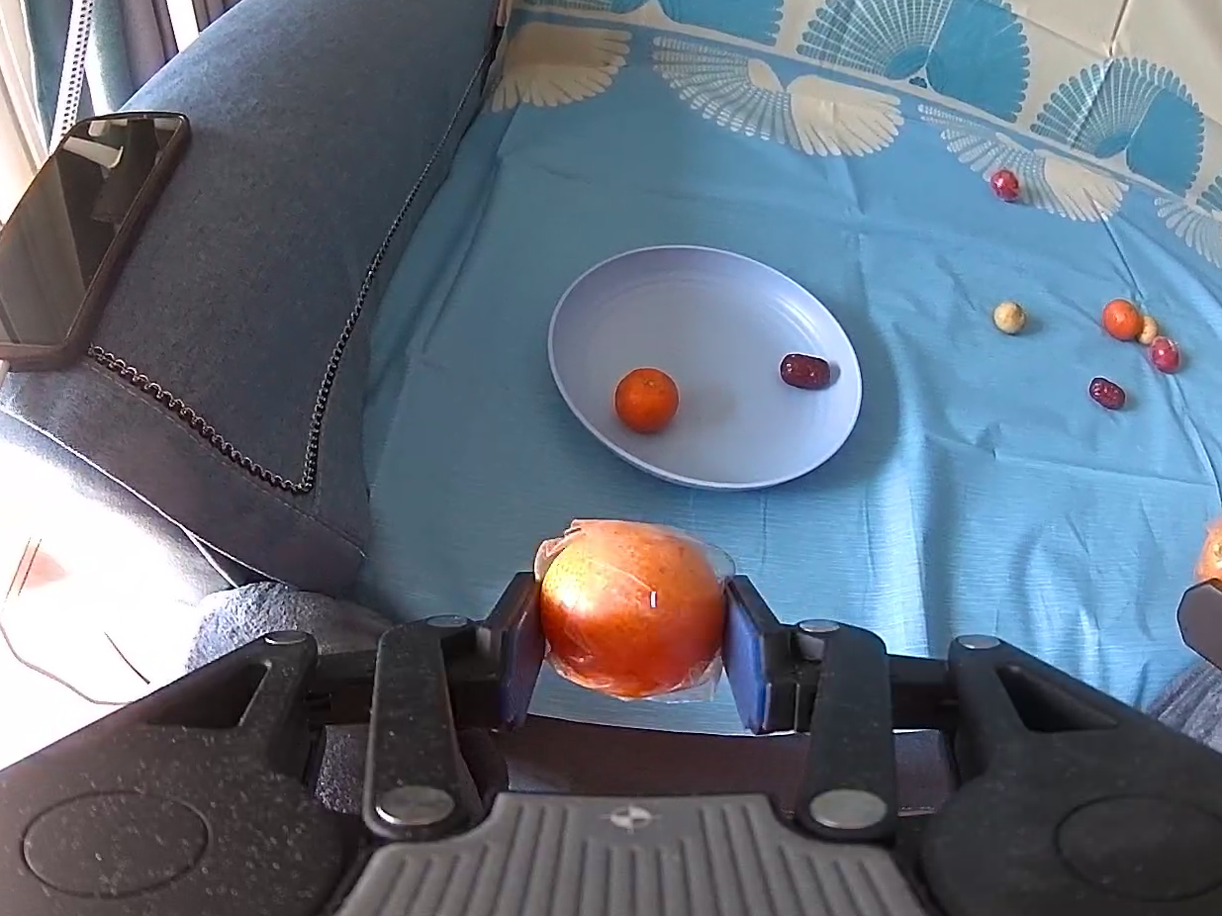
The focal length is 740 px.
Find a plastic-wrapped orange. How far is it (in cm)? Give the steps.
Pixel: (627, 598)
Edges: (631, 522), (631, 697)
Apparent size = 697 − 522 = 175 px
True size ≈ 3.2 cm
Distance = focal length × true size / apparent size = 740 × 3.2 / 175 = 13.5 cm
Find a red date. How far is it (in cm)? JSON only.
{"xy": [803, 371], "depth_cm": 46.5}
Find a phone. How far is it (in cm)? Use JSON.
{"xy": [34, 304], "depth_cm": 22.7}
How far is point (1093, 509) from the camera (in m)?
0.445
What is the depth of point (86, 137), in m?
0.287
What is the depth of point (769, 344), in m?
0.491
